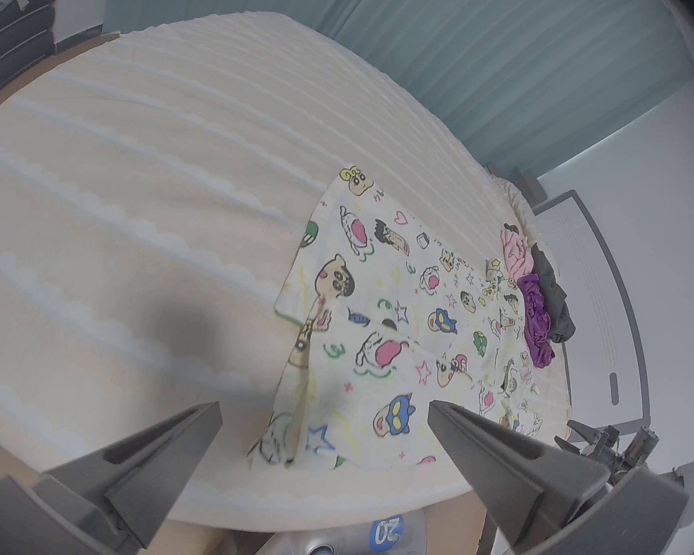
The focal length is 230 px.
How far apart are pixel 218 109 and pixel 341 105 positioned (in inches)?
11.16

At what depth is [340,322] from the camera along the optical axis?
0.19 m

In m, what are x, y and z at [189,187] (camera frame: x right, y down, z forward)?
(-0.138, -0.083, 0.169)

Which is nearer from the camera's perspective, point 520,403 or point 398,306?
point 398,306

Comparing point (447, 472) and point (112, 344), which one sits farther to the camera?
point (447, 472)

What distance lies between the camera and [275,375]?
0.500 feet

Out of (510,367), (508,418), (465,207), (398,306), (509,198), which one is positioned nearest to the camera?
(398,306)

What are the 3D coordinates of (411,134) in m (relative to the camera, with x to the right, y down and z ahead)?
(0.194, -0.414, 0.601)

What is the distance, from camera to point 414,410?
20.1 cm

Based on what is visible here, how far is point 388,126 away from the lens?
515mm

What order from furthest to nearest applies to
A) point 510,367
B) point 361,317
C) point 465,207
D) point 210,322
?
point 465,207
point 510,367
point 361,317
point 210,322

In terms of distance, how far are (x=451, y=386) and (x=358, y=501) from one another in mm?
166

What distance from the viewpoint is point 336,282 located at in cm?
21.4

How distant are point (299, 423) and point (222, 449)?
54mm

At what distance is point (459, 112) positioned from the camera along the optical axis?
119.5 centimetres

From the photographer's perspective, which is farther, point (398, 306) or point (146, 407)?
point (398, 306)

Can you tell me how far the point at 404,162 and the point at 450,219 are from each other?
0.514 feet

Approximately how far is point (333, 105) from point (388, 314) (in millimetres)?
426

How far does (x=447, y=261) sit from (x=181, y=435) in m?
0.41

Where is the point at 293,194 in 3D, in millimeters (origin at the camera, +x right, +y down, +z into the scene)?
(-56, -90, 237)

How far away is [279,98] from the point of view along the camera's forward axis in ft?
1.01

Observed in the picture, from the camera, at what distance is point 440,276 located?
1.159 feet

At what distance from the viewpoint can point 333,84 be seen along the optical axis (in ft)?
1.52
